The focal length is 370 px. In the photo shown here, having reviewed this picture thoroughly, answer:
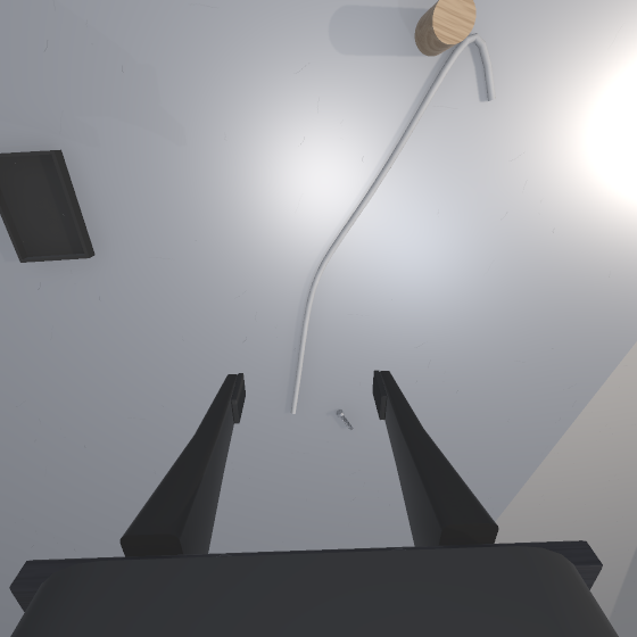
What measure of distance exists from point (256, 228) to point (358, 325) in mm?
149

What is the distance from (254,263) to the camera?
1.220ft

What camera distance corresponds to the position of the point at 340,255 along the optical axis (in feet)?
1.224

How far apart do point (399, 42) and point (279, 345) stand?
296 mm

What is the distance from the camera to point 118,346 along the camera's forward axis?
1.323ft

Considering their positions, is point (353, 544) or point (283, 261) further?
point (353, 544)

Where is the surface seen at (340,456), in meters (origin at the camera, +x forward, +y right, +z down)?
(0.492, 0.029, 0.182)

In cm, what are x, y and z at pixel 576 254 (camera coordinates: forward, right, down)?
(38.7, 26.6, -6.6)

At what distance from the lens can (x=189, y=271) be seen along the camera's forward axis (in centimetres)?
37.2

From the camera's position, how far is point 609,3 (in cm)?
29.6

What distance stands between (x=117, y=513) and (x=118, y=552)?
0.085 m

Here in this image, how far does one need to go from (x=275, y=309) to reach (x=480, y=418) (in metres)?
0.297

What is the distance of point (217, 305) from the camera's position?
1.277 feet

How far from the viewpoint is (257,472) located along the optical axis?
496mm

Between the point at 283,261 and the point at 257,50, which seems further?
the point at 283,261

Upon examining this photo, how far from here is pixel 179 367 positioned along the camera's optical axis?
0.419 m

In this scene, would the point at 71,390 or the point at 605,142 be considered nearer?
the point at 605,142
